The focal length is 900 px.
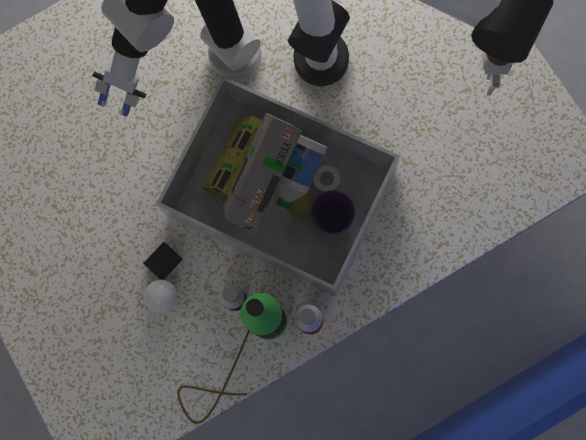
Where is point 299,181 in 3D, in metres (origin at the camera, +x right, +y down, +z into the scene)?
(0.014, -0.078, 1.785)

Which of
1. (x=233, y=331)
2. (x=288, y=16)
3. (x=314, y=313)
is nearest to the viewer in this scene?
(x=314, y=313)

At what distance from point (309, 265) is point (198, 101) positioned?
440 mm

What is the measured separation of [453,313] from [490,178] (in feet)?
2.124

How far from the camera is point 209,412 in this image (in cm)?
183.1

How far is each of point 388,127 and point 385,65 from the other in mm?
142

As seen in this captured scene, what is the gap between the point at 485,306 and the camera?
2.441 metres

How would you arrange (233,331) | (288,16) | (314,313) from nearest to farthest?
(314,313) → (233,331) → (288,16)

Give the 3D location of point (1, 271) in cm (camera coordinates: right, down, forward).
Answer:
(-62.5, 11.1, 191.9)

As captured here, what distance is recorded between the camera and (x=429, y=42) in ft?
6.434

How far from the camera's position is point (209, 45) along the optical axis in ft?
6.185

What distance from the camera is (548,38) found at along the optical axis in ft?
8.464

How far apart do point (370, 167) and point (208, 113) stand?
362 mm

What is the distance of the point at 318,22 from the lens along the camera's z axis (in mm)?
1693

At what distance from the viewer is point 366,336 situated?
244.5 cm

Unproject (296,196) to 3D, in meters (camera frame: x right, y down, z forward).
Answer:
(0.006, -0.047, 1.804)

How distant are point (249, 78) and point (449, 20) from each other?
0.457 m

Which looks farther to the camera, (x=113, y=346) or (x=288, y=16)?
(x=288, y=16)

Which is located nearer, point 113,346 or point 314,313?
point 314,313

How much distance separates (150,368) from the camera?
1.860m

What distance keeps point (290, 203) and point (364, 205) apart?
0.572ft

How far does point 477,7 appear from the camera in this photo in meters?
1.347
